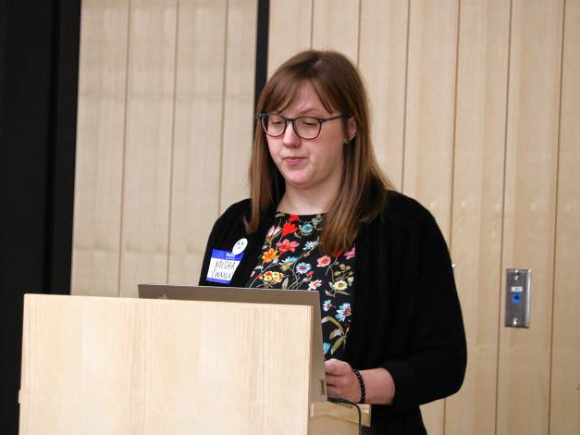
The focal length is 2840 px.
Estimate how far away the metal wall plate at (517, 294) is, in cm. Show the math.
Endpoints: (518, 268), (517, 328)
Actual size ≈ 12.6 cm
Size in the image = sqrt((518 - 517)^2 + (328 - 268)^2) = 60 px
Distance from the camera = focal length * actual size / size in the image = 2840 * 12.6 / 60 = 596.4 cm
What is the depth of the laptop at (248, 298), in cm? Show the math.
Endpoints: (137, 285), (325, 393)
Actual size ≈ 37.9 cm
Size in the image = sqrt((325 - 137)^2 + (393 - 285)^2) = 217 px
Distance from the camera = focal length * actual size / size in the image = 2840 * 37.9 / 217 = 496.0 cm
